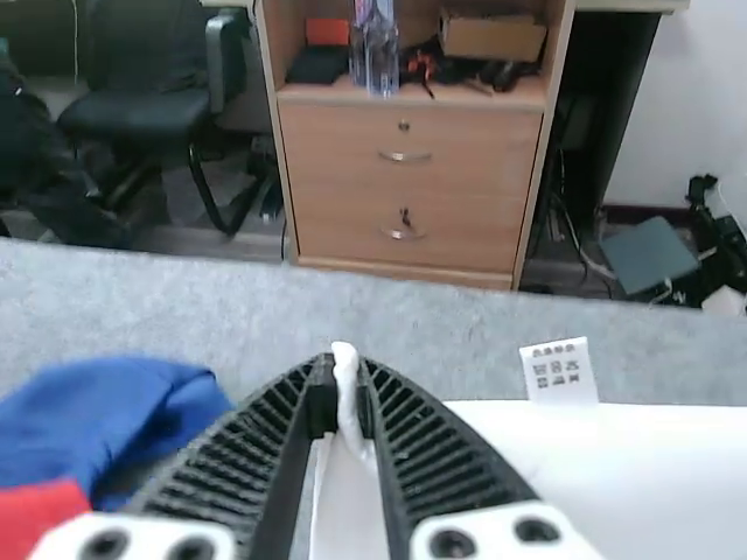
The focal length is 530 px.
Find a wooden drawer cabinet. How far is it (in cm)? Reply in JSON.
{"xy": [403, 175], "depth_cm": 114.5}
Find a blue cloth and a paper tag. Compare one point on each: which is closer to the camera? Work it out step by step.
Blue cloth: at (105, 408), depth ≈ 28.9 cm
Paper tag: at (559, 364), depth ≈ 15.0 cm
Depths: 15.0 < 28.9
Answer: paper tag
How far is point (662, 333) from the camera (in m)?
0.36
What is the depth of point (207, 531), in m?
0.07
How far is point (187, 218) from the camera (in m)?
1.66
